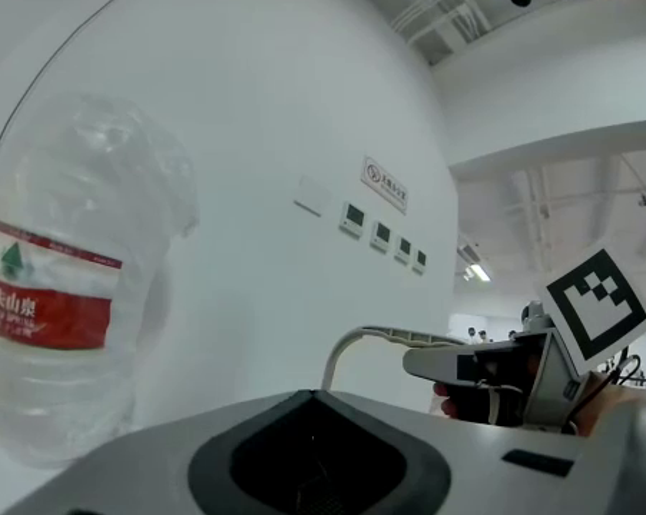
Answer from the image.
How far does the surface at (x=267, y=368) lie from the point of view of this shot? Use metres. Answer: The depth is 0.46 metres.
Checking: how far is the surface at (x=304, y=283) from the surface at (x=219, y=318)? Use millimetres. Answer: Estimated: 224 millimetres.
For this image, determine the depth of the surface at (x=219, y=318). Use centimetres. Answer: 42 centimetres from the camera.
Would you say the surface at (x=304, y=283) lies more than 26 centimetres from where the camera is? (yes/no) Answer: yes
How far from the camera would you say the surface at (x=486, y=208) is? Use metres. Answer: Roughly 3.23 metres.
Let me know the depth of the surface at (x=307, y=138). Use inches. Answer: The surface at (x=307, y=138) sits about 24 inches away.
